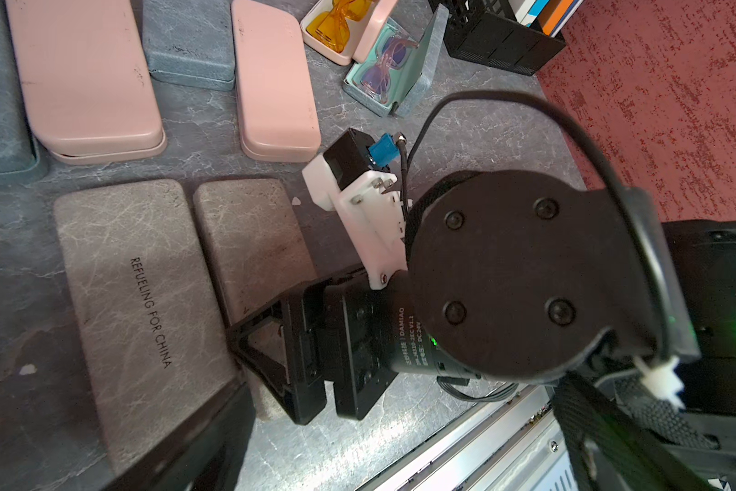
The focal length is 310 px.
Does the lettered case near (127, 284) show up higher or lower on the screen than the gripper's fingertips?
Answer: Higher
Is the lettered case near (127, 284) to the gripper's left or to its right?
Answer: Left
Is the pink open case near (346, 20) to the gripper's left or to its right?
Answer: Left
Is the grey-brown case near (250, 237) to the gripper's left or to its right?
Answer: Left
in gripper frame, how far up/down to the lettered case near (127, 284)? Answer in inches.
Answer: Down 1.3 in
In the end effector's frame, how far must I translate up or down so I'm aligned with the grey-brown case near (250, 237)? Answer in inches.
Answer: Down 1.3 in
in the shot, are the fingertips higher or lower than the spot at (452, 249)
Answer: Lower
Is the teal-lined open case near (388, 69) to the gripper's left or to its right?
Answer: Left
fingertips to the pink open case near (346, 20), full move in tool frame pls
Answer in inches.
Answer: Left 3.1 in, then up 4.6 in, then forward 16.1 in
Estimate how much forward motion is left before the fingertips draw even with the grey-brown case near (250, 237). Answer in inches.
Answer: 5.5 in
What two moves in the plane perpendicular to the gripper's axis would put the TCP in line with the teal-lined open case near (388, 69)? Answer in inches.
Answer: Left 0.9 in, then up 2.4 in
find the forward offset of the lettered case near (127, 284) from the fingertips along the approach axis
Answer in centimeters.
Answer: 8.8 cm
